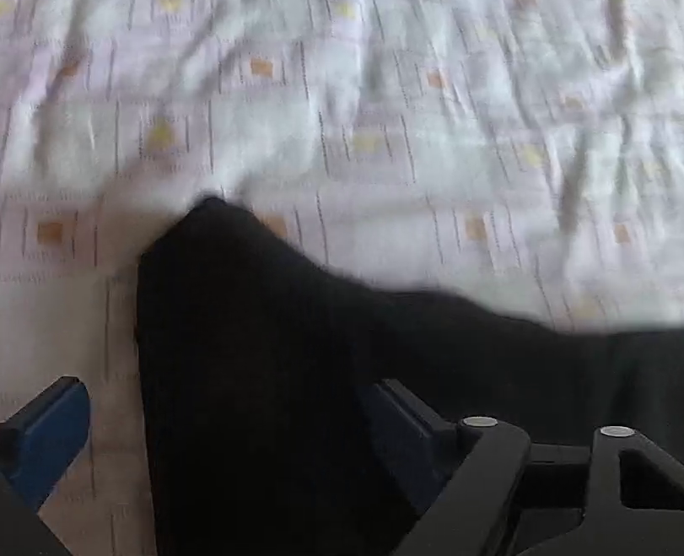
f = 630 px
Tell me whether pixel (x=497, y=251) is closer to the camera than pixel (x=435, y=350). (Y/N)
N.

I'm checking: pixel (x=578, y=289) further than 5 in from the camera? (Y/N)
Y.

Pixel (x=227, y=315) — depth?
About 8 in.

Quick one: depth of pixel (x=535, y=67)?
About 13 in.

